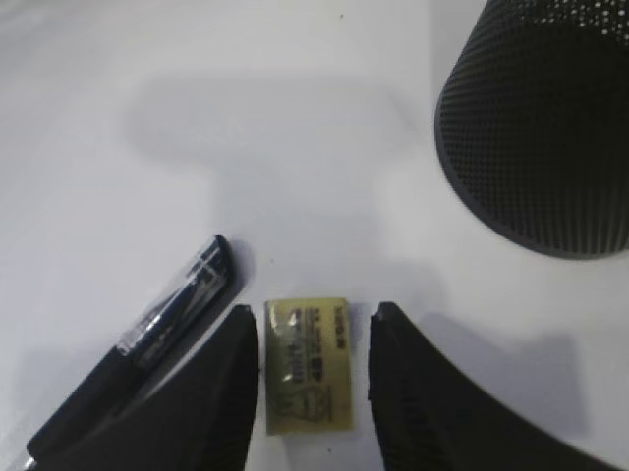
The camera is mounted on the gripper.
nearer of the point at x=441, y=39 and the point at x=63, y=436: The point at x=63, y=436.
the pen holder at x=541, y=129 distance to camera: 10.5 cm.
Euclidean distance the pen holder at x=541, y=129 to the eraser at x=310, y=366: 7.7 cm.
